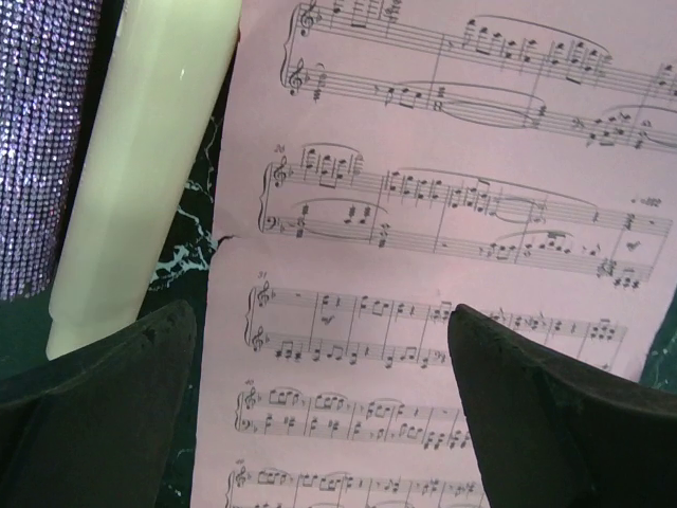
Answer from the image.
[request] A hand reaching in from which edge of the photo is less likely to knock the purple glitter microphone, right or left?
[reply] right
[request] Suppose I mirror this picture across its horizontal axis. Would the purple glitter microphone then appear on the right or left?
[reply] left
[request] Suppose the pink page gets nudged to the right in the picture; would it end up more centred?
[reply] no
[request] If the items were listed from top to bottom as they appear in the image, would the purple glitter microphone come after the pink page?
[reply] no
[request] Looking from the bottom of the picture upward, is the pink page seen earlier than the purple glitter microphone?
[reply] yes
